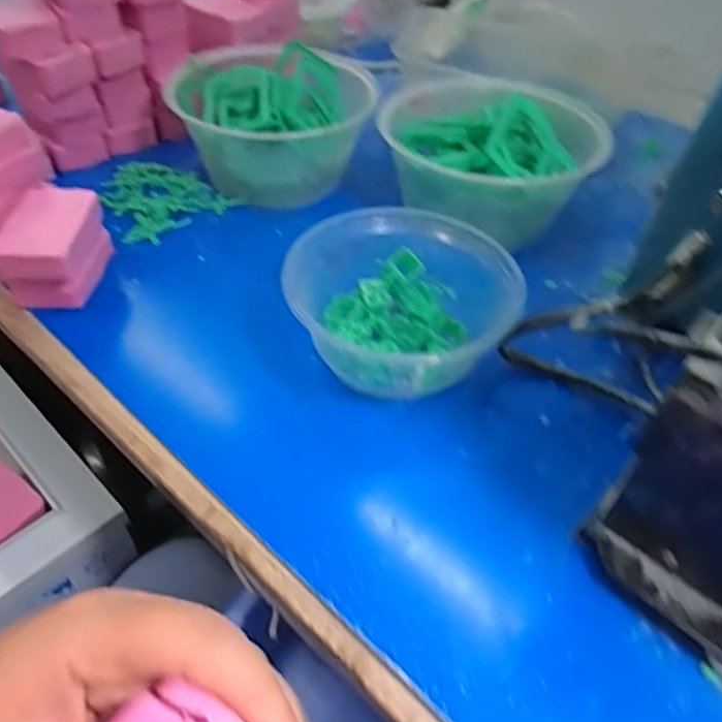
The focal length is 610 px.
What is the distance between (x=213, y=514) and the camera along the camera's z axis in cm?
30.6

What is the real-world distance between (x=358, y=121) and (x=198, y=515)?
12.28 inches

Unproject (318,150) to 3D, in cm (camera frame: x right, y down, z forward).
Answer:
(-3.2, -16.0, 45.9)

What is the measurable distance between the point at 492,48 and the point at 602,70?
126mm

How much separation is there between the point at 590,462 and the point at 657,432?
10.3 centimetres

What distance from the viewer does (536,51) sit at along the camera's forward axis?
67.0 cm

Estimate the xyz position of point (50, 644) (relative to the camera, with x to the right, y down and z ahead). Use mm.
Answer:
(-84, 76, 162)

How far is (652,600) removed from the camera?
0.885 feet

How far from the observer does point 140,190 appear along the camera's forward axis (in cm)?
49.6

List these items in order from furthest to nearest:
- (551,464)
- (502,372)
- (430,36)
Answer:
(430,36)
(502,372)
(551,464)

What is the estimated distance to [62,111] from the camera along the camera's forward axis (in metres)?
0.48

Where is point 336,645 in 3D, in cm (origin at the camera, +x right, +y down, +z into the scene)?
(-1.1, 12.5, 26.8)

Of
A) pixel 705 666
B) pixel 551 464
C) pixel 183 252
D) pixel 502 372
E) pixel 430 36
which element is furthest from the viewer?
pixel 430 36

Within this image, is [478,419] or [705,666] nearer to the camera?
[705,666]

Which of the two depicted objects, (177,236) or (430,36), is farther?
(430,36)

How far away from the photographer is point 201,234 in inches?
18.45

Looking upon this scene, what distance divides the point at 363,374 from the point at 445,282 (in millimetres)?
108

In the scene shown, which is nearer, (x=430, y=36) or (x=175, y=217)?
(x=175, y=217)

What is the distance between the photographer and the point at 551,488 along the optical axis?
32.5 centimetres

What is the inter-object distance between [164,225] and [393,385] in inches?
9.25

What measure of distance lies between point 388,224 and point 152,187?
0.23 metres

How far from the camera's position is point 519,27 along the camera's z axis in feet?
2.27

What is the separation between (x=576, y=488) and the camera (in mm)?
323
